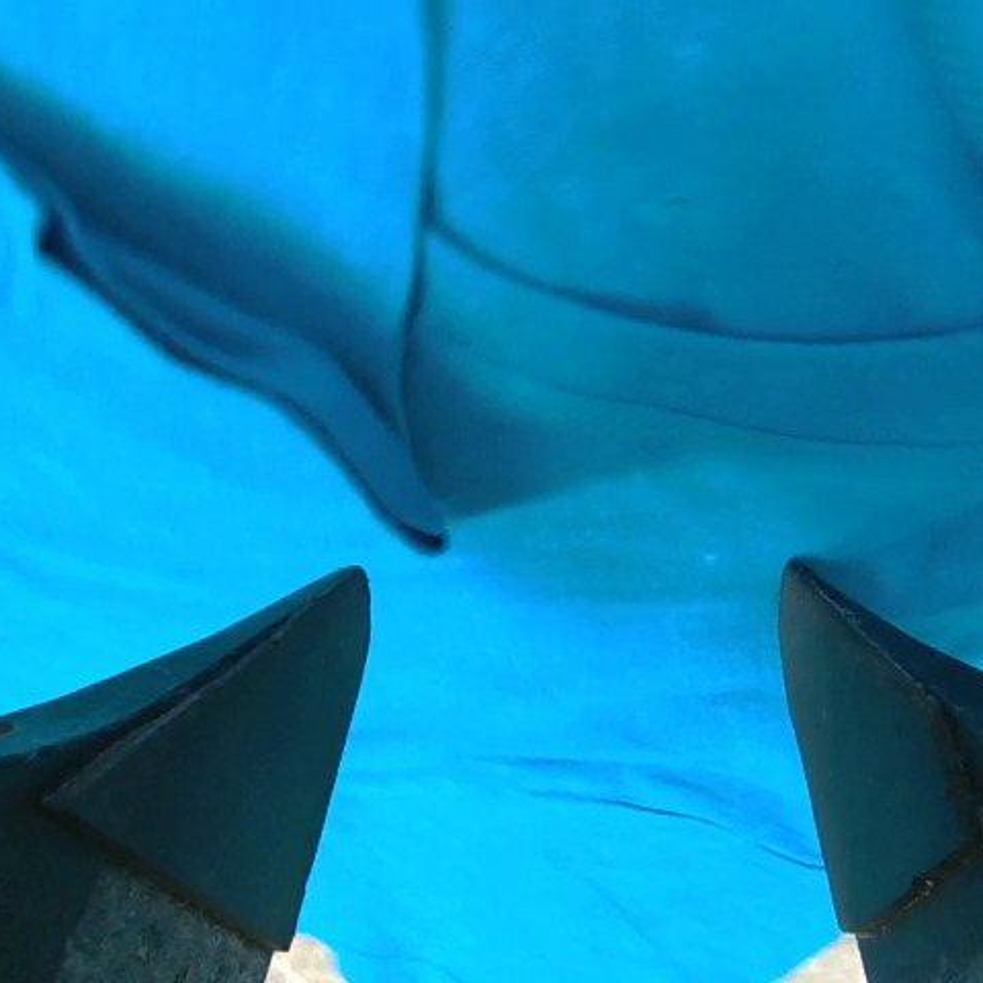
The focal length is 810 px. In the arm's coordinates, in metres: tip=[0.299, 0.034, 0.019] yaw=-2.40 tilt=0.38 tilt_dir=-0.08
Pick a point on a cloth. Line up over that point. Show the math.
Cloth: at (631, 306)
Spot straight below the gripper: (587, 555)
Offset right in the picture ≈ 0.008 m
Offset up in the picture ≈ 0.051 m
Picture right, in the arm's axes = (cos(yaw), sin(yaw)) = (cos(-2.40), sin(-2.40)) = (-0.737, -0.675)
Picture up, in the arm's axes = (-sin(yaw), cos(yaw)) = (0.675, -0.737)
Move = offset right × picture right + offset up × picture up = 0.008 × (-0.737, -0.675) + 0.051 × (0.675, -0.737) = (0.029, -0.043) m
Target = tip + move = (0.299, 0.034) + (0.029, -0.043) = (0.328, -0.009) m
Distance to move = √(0.029² + (-0.043)²) = 0.052 m
Lined up before moving (within 0.02 m)? 0.052 ≥ 0.02, so no
